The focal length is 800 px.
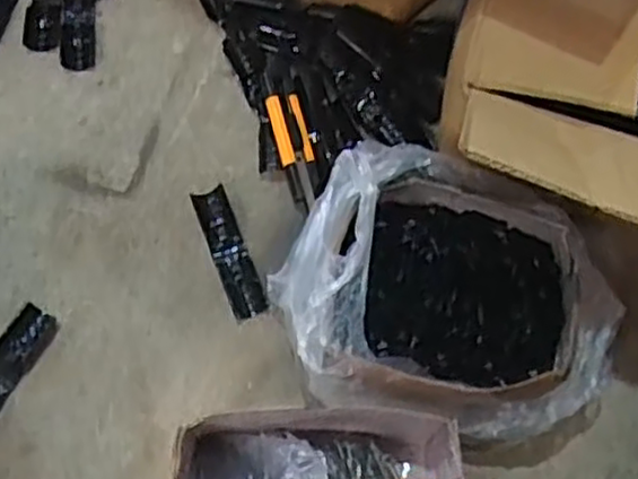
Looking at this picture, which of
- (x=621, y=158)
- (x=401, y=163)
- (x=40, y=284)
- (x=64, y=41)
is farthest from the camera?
(x=64, y=41)

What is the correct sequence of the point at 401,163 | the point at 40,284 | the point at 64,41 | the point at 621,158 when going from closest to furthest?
1. the point at 621,158
2. the point at 401,163
3. the point at 40,284
4. the point at 64,41

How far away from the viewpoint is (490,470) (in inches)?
26.03

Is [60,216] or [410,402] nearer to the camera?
[410,402]

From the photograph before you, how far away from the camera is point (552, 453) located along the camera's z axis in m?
0.674

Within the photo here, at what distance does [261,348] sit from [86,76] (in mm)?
338

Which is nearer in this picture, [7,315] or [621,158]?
[621,158]

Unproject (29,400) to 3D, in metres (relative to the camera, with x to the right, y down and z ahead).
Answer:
(-0.245, 0.136, 0.675)

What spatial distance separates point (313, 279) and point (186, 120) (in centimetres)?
26.0

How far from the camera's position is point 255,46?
0.814 m

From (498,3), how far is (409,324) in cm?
28.7

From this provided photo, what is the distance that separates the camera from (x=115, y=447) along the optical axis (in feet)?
2.177

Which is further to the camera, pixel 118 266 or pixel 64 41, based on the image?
pixel 64 41

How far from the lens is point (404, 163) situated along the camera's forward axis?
652 mm

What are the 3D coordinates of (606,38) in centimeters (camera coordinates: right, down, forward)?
(23.6, -16.5, 66.8)

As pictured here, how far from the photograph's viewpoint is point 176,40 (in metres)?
0.828

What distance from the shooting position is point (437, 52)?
791mm

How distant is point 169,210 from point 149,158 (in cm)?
6.1

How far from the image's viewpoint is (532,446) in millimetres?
672

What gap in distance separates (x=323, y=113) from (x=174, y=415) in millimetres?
313

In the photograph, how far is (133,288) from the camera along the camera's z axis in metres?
0.722

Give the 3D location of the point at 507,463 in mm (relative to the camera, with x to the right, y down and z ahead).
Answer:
(155, 184, 667)

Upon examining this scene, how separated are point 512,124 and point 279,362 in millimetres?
274
